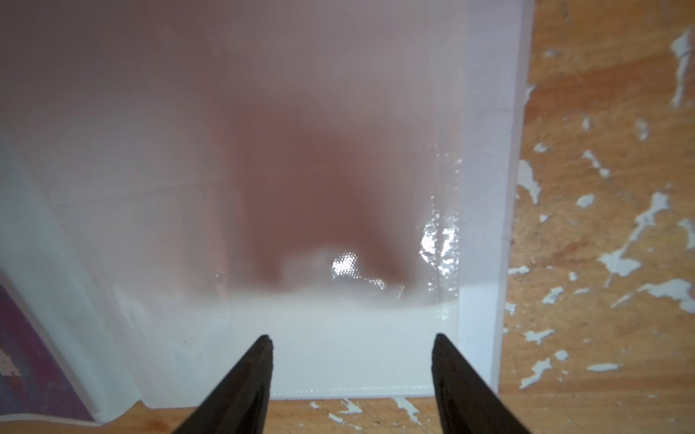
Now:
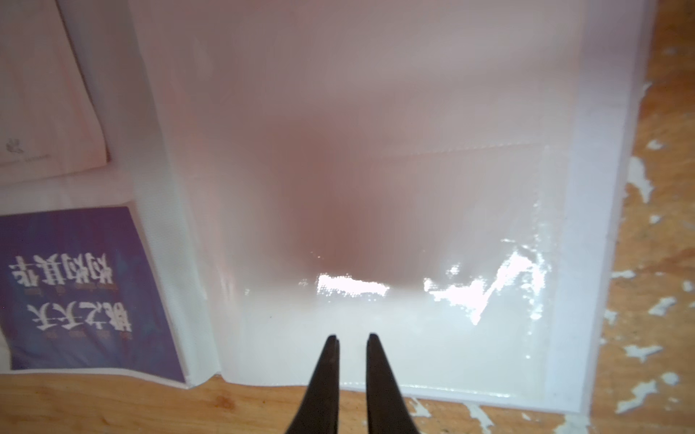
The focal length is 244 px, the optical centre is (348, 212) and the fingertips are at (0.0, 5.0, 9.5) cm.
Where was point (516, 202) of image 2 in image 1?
[417, 209]
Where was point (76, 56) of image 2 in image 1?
out of view
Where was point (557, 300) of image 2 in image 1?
[463, 298]
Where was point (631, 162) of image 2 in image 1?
[520, 165]
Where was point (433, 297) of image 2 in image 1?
[349, 302]
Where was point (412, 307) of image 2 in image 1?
[330, 313]
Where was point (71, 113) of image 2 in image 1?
out of view
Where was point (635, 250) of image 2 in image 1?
[528, 248]
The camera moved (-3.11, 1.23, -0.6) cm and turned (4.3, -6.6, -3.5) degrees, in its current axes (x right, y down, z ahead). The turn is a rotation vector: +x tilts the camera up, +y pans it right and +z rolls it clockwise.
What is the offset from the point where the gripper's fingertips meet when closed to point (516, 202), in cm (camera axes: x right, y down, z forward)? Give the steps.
Same point in image 1: (417, 209)
Lens distortion: small
Corrected for the turn = (417, 209) rotated by (-4.3, 6.6, 3.5) degrees = (448, 233)
Disparity in x = 448 - 516 = -68 px
Pixels from centre = 448 - 348 = 100 px
Depth = (focal length × move right - pixels from centre × move ahead) / disparity = (244 × (-3.11) - 100 × (-0.6)) / (-68) = (-758.84 - (-60)) / (-68) = -698.84 / (-68) = 10.3 cm
Right of the camera = (x - centre x) × depth / focal length = (516 - 348) × 10.3 / 244 = 7.1 cm
Down from the camera = (y - centre y) × depth / focal length = (202 - 212) × 10.3 / 244 = -0.4 cm
From the fingertips = (right, down, depth) - fingertips = (7.1, -0.4, 10.3) - (0.0, 5.0, 9.5) = (7.1, -5.4, 0.8) cm
Would the fingertips close on that exact spot? no
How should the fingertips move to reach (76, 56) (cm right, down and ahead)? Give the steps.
Same point in image 1: out of view, so can't triangulate
Depth by eye ≈ 11.6 cm
Right of the camera ≈ -13.1 cm
Down from the camera ≈ -7.0 cm
From the fingertips = (right, down, depth) - fingertips = (-13.1, -7.0, 11.6) - (0.0, 5.0, 9.5) = (-13.1, -12.0, 2.1) cm
Would the fingertips close on that exact spot? no
